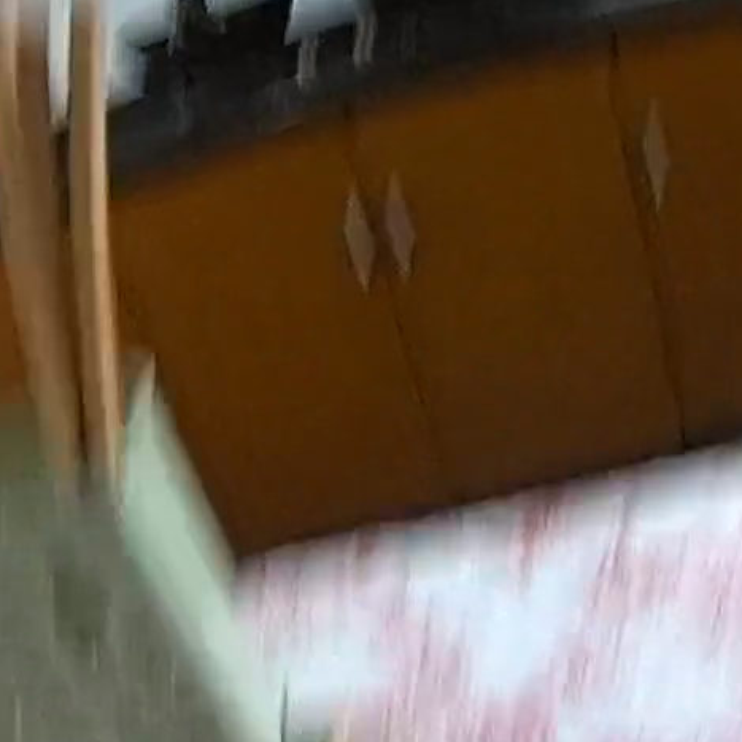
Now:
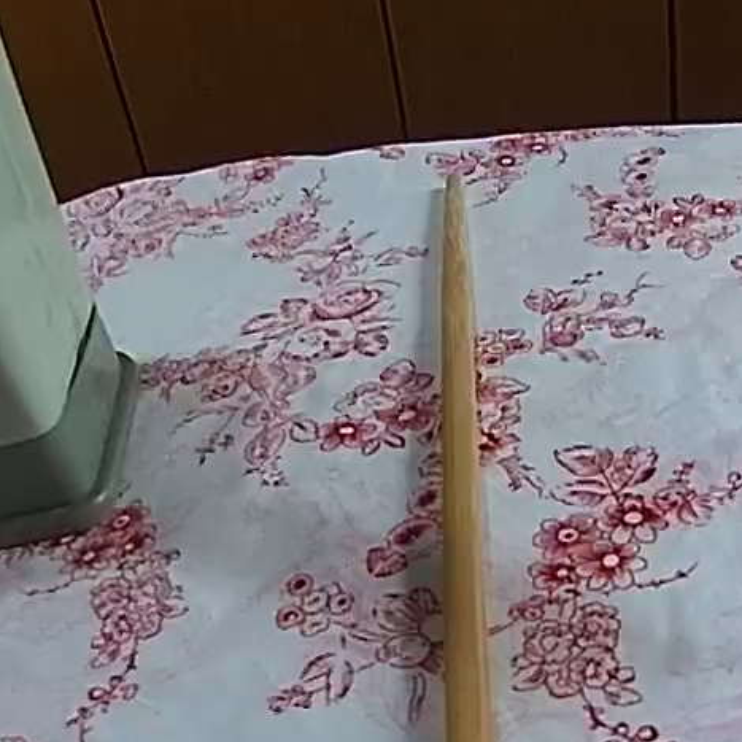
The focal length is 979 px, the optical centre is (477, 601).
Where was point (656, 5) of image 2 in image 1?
[642, 275]
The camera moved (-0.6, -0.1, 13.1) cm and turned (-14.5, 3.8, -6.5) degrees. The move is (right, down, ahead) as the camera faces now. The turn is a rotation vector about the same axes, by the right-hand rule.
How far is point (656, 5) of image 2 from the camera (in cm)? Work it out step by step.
In image 1: (642, 275)
Lens distortion: too large to triangulate
Depth by eye ~ 111.1 cm
